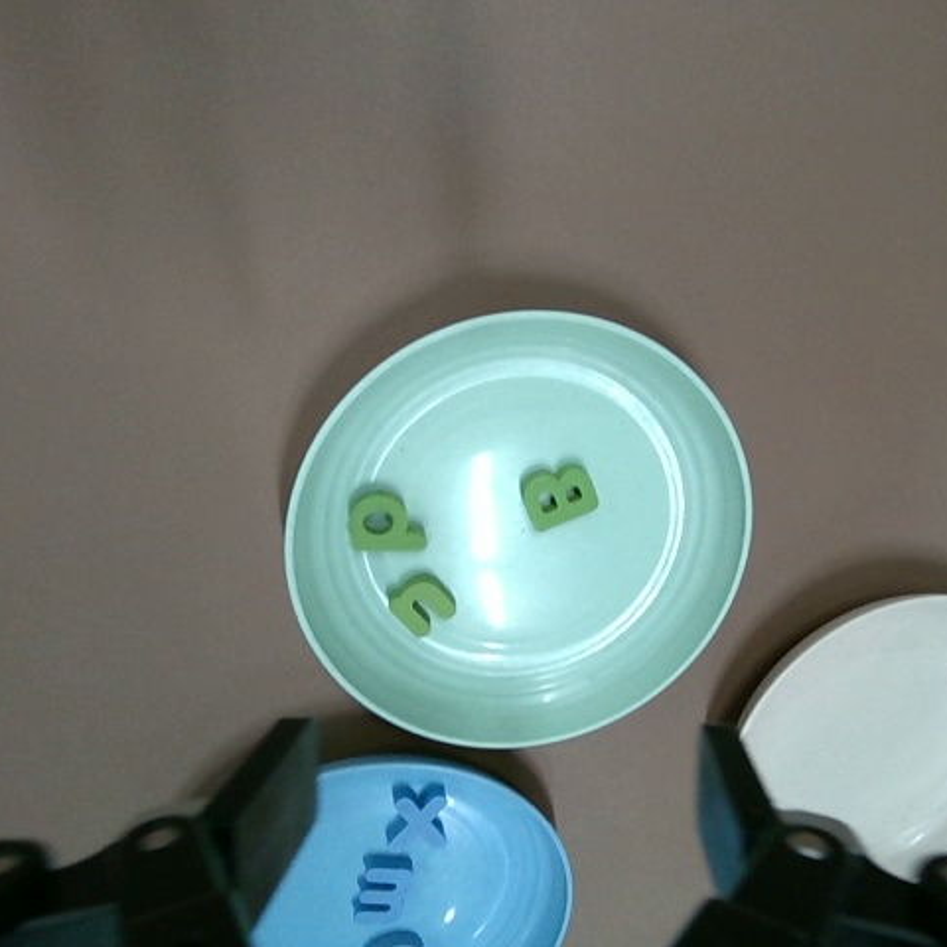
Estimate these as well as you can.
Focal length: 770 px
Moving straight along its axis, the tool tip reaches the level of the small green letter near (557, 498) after 166 millimeters.
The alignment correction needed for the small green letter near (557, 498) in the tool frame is 10 millimeters to the right and 41 millimeters up.
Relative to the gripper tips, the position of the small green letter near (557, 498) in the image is higher.
